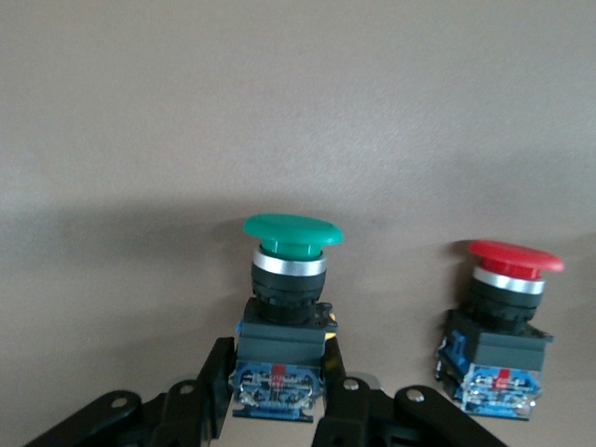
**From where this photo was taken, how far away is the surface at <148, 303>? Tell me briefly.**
6.7 in from the camera.

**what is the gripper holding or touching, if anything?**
it has the push button with the green top between its fingers.

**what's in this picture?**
a black gripper and two mushroom-head push buttons, one green and one red, in front of a plain greyish surface.

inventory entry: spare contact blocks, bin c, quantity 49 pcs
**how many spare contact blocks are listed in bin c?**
49 pcs

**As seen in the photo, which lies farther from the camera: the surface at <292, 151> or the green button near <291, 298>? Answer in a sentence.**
The surface at <292, 151> is farther.

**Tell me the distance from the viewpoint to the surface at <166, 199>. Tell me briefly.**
Close to 6.5 in.

